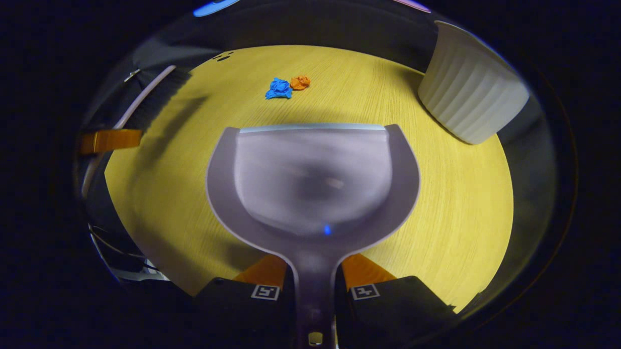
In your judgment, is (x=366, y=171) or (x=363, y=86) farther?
(x=363, y=86)

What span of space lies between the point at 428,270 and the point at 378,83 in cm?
36.6

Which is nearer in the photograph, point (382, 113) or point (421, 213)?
point (421, 213)

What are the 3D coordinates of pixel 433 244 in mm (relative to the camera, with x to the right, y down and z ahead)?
(142, 93, 129)

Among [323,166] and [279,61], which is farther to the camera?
[279,61]

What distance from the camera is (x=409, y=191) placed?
12.5cm

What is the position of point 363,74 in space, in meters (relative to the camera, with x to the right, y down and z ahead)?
(0.113, -0.247, 0.269)

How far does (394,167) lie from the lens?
6.18 inches

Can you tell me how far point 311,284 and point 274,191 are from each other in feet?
0.347

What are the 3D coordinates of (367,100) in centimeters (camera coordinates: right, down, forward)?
(9.2, -13.9, 22.6)

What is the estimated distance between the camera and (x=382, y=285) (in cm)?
6.1

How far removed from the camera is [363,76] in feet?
0.868

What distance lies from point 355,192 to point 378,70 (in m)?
0.356

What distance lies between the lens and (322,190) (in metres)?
0.158

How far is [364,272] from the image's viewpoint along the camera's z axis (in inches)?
3.34

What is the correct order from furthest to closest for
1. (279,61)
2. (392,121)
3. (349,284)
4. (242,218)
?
1. (279,61)
2. (392,121)
3. (242,218)
4. (349,284)

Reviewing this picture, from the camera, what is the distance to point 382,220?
0.128m

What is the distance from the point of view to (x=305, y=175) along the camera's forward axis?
0.164 meters

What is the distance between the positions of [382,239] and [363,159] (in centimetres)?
9.7

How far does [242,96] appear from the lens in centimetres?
23.2

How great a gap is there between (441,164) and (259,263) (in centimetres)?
25.5

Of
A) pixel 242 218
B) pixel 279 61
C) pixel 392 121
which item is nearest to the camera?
pixel 242 218

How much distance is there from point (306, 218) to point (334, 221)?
0.086ft
